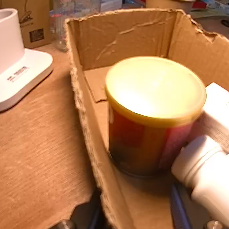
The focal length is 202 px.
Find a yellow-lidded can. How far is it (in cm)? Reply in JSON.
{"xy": [154, 116], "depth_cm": 9.0}
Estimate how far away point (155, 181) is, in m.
0.135
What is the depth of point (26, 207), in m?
0.112
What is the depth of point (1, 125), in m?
0.149
